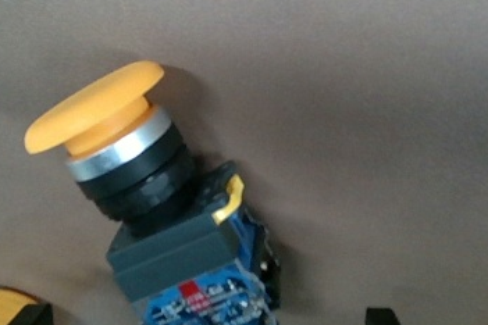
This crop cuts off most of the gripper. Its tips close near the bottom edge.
The left/right gap between the gripper fingers and the yellow button @ [157, 222] measures 1.3 centimeters to the left.
